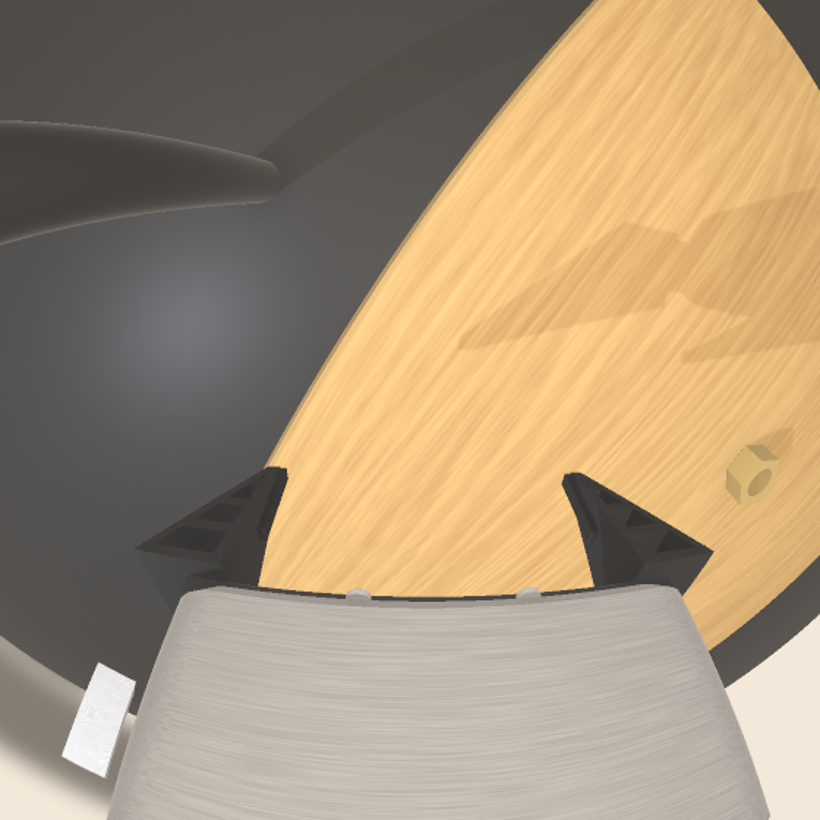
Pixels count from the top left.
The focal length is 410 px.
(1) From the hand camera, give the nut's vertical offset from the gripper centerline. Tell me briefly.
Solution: That's 34mm down, gripper frame.
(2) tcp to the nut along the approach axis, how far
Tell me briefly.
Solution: 33mm ahead.
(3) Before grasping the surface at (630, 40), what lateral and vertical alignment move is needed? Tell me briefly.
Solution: Translate 78mm right and 159mm up.
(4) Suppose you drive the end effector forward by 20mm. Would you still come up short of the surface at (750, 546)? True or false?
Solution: true
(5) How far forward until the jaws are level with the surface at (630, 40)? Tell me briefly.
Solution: 47mm ahead.
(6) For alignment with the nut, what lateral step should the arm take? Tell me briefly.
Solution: Roughly 188mm right for the nut.
